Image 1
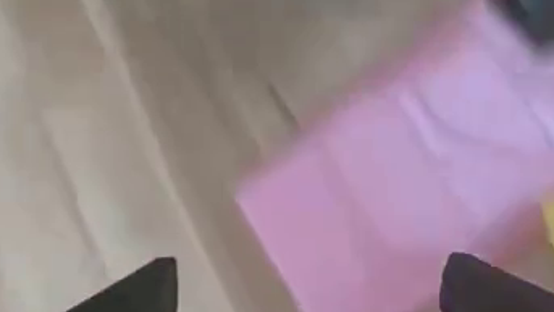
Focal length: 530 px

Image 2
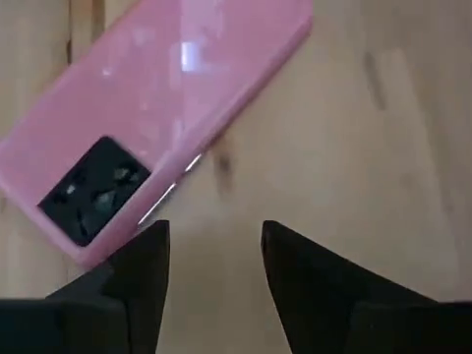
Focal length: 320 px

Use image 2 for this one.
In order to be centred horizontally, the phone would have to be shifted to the right.
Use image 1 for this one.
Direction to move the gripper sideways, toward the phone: right.
